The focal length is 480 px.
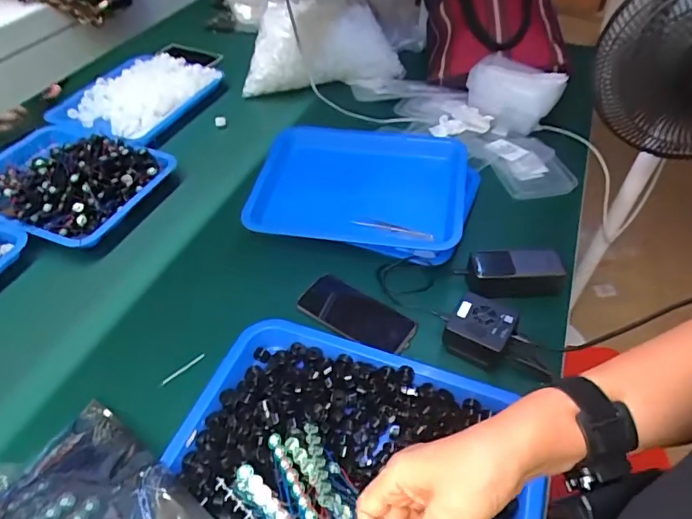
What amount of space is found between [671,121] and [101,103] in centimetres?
100.7

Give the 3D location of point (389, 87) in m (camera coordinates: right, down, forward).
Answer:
(0.084, -0.330, 0.927)

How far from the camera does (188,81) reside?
100.5 centimetres

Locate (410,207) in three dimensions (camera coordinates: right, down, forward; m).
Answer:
(0.113, -0.090, 0.837)

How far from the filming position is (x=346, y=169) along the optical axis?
32.31 inches

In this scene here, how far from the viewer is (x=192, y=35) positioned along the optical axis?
41.55 inches

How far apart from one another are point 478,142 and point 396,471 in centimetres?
71.9

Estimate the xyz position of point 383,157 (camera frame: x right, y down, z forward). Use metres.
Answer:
(0.064, -0.173, 0.816)

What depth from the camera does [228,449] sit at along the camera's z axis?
0.523 meters

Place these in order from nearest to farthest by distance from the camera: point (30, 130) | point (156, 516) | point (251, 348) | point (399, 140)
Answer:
point (156, 516) < point (251, 348) < point (399, 140) < point (30, 130)

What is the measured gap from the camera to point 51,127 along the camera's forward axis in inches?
36.03

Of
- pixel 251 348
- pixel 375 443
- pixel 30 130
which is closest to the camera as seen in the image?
pixel 375 443

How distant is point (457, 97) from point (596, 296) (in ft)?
3.108

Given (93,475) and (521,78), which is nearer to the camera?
(93,475)

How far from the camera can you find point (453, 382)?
1.889 ft

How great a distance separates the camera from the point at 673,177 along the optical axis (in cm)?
157.4

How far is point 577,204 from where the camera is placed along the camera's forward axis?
850mm

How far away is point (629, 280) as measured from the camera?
62.21 inches

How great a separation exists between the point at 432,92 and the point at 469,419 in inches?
25.17

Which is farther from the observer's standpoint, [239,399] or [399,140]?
[399,140]

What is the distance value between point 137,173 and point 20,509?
1.733 ft

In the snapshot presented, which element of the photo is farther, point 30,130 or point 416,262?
point 30,130

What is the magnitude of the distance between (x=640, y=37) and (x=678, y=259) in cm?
130.7
